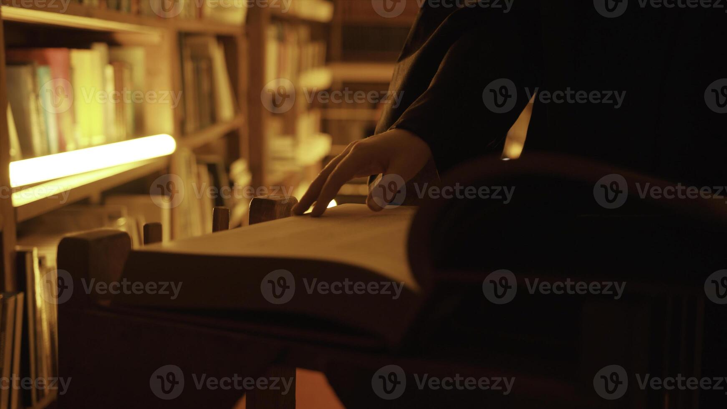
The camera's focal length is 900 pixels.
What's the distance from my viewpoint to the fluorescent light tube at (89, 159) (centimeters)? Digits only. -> 209.6
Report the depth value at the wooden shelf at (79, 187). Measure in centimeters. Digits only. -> 217.9
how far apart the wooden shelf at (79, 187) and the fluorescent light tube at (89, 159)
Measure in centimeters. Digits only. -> 11.6
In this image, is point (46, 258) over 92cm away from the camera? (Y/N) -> Y.
